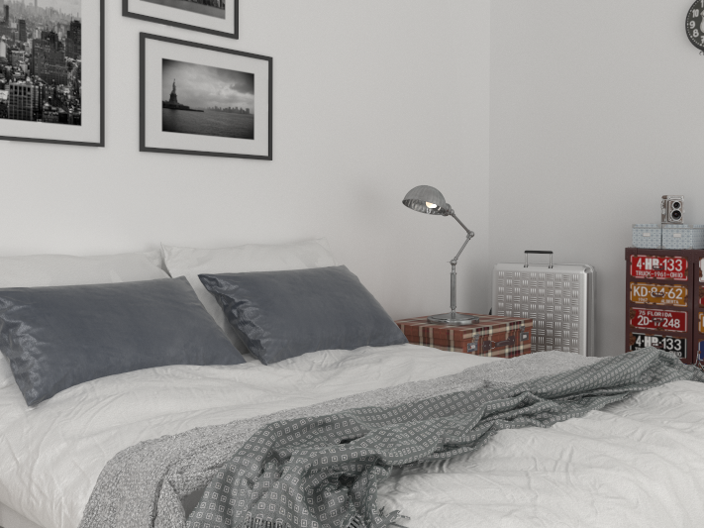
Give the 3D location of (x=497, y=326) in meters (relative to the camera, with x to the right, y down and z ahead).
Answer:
(0.73, 0.31, 4.40)

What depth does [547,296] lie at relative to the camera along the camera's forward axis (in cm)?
500

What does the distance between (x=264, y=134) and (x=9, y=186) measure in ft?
4.11

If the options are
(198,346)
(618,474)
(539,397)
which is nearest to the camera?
(618,474)

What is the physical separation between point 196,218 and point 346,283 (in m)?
0.72

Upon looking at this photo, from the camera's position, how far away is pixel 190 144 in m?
3.83

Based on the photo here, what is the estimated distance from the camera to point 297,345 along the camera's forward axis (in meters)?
3.39

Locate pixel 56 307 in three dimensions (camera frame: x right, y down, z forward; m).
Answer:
(-0.92, 0.13, 2.83)

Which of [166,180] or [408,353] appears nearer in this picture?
[408,353]

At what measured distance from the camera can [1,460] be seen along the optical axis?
96.4 inches

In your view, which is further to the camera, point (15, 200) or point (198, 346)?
point (15, 200)

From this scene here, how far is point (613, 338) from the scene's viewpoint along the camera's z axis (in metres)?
5.04

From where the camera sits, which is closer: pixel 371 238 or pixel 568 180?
pixel 371 238

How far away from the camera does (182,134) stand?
380 centimetres

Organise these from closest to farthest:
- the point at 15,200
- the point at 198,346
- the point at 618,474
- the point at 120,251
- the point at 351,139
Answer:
the point at 618,474 < the point at 198,346 < the point at 15,200 < the point at 120,251 < the point at 351,139

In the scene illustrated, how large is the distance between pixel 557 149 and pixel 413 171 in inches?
37.0

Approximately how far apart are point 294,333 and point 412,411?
1.10 meters

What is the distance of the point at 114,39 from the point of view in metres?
3.54

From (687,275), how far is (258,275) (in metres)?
2.28

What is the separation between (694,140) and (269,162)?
231cm

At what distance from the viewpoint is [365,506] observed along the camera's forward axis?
5.77ft

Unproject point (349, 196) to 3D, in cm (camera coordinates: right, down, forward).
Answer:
(-1, -35, 460)

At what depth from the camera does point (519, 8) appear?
211 inches
